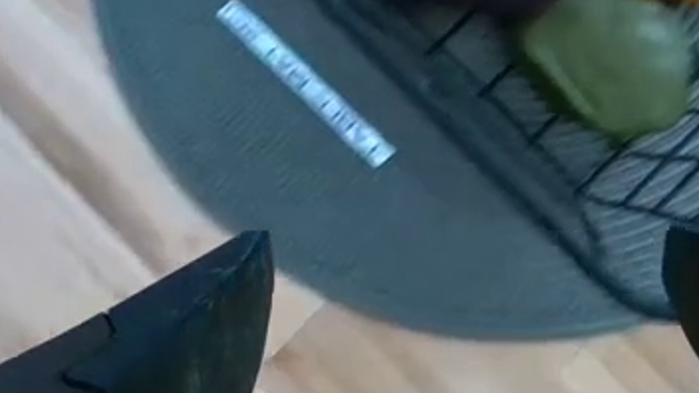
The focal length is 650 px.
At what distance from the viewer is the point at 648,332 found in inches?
10.14

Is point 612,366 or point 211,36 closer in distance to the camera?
point 612,366

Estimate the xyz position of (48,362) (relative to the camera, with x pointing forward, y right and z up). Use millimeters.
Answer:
(66, -29, -16)

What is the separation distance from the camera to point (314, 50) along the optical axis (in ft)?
0.91

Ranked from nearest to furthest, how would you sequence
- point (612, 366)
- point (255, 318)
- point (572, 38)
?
point (255, 318), point (572, 38), point (612, 366)

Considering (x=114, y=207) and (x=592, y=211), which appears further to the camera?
(x=114, y=207)

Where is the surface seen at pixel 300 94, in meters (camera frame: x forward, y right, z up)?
(0.279, -0.020, 0.045)

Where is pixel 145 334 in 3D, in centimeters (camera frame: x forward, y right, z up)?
(7.1, -2.1, -1.4)

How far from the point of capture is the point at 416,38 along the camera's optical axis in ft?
0.90

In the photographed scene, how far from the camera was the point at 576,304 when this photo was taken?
0.26m

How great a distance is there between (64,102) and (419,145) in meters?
0.16

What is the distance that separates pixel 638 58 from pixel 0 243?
27.3cm

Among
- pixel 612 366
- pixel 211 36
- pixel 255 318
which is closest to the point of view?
pixel 255 318

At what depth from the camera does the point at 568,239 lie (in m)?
0.26

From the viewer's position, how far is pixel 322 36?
0.28 m

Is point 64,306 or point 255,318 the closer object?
point 255,318

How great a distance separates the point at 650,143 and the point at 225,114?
0.18 m

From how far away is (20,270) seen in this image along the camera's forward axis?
0.29m

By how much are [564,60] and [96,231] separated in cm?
20.7

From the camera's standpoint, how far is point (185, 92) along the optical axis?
286mm

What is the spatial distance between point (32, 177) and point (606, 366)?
0.26 m

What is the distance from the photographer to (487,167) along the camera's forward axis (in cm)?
26.7

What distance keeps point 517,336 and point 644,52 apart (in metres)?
0.12
